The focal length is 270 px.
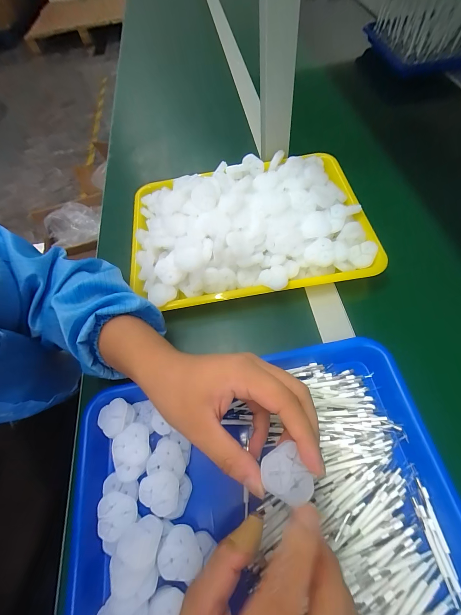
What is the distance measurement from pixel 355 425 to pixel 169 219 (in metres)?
0.336

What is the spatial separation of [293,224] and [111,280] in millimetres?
234

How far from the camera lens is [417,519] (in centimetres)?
23.5

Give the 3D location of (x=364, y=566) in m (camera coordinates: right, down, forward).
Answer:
(0.109, 0.210, 0.222)

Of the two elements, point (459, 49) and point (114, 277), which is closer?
point (114, 277)

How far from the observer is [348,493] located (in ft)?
0.804

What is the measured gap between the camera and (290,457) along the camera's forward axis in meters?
0.191

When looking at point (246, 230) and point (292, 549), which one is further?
point (246, 230)

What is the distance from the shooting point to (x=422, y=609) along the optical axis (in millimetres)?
205

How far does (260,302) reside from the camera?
1.149 ft

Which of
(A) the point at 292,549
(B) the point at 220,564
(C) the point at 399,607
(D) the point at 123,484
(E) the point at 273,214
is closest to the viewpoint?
(A) the point at 292,549

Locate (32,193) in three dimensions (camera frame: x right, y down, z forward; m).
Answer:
(-1.115, -0.641, 1.541)

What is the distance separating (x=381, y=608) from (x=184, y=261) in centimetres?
36.1

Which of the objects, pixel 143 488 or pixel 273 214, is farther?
pixel 273 214

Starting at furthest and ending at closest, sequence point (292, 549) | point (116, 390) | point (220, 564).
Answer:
point (116, 390) → point (220, 564) → point (292, 549)

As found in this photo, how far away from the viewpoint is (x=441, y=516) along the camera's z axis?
0.796 feet

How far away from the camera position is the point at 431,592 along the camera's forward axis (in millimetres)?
212

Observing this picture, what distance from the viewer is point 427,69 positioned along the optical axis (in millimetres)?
584

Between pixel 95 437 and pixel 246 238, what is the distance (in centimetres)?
29.2

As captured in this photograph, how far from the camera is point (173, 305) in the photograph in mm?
346

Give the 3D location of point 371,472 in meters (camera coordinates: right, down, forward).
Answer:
(0.128, 0.150, 0.248)

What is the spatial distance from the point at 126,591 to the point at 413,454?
27.6cm

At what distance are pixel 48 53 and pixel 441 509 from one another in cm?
304.5
